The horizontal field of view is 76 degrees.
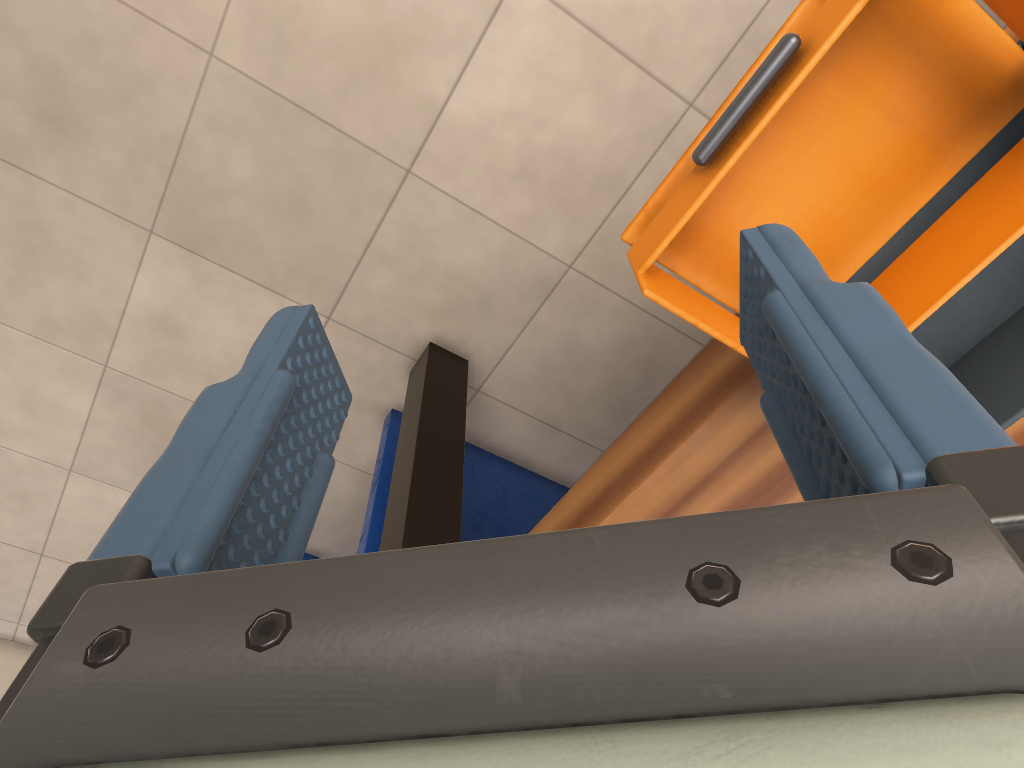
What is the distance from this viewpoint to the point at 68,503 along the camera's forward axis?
1.38 metres

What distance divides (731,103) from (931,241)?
0.351 feet

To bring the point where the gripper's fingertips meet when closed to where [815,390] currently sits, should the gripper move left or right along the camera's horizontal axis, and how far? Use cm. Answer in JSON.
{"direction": "right", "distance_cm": 4.1}

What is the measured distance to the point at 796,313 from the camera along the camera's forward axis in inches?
4.30

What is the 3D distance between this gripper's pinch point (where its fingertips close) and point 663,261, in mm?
157

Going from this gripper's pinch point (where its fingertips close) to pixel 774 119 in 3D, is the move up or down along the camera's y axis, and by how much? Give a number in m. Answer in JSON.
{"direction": "up", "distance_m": 0.089}

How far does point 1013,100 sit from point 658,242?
150 millimetres

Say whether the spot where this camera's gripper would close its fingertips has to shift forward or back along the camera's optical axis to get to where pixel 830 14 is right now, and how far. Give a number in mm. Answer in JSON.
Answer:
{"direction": "forward", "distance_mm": 61}

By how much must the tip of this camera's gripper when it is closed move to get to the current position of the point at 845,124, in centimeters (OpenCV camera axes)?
(12.8, -8.8, 10.6)

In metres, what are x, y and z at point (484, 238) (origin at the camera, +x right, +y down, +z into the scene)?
(-0.044, -0.234, 1.058)

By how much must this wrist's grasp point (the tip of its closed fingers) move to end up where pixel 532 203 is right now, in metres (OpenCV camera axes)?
(0.028, -0.267, 0.873)

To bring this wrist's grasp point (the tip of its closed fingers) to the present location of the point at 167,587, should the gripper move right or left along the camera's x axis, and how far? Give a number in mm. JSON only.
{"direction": "left", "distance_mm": 42}

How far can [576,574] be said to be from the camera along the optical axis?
0.208 ft

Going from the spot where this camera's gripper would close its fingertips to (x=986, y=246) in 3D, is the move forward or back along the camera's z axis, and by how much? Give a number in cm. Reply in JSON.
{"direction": "forward", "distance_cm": 9.0}

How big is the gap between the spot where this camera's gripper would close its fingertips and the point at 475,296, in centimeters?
97.8

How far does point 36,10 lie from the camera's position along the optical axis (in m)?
0.85

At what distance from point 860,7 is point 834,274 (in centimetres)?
12.2

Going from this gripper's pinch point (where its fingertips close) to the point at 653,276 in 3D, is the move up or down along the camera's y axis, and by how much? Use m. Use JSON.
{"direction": "up", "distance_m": 0.028}

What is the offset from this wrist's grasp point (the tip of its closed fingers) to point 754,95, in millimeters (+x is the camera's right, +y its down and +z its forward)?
(79, -84, 71)

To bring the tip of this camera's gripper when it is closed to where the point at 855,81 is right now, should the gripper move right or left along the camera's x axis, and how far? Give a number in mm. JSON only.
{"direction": "right", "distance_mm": 127}
